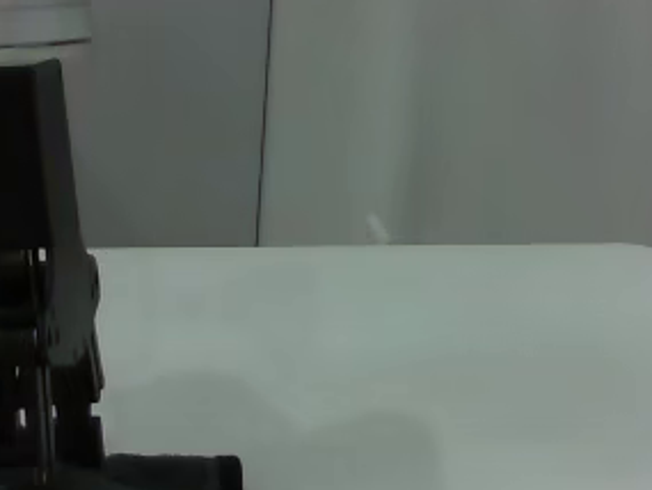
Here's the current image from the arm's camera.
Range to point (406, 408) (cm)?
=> Approximately 60.1 cm.
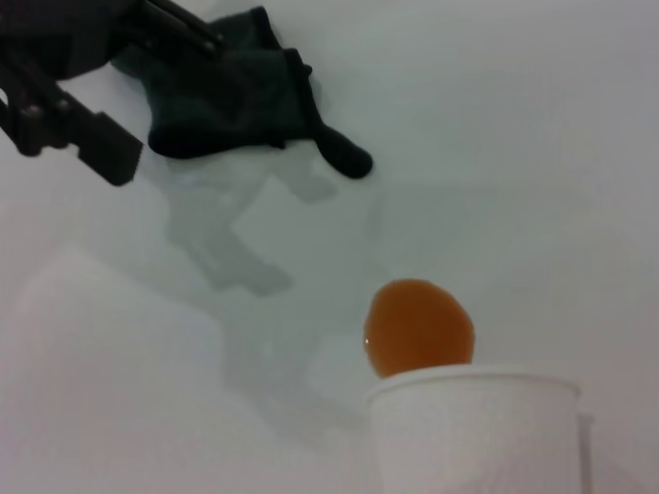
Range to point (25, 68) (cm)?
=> Approximately 19.7 cm.
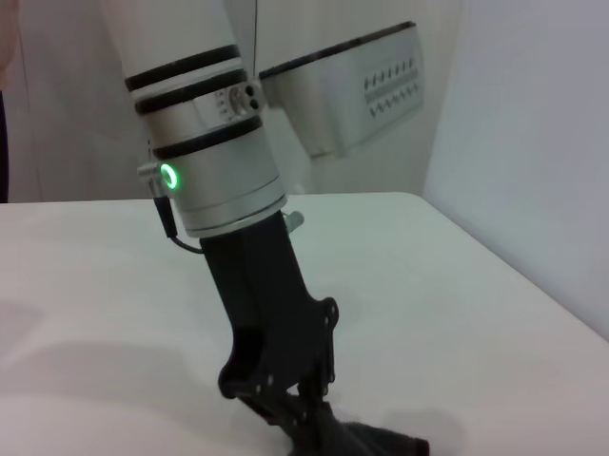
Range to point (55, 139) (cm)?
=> Approximately 175.6 cm.
